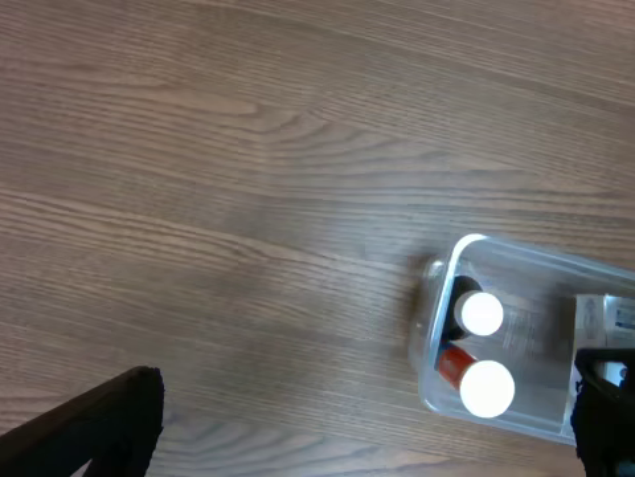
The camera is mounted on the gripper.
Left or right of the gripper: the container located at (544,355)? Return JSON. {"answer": "right"}
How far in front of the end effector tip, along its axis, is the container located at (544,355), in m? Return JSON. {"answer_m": 0.25}
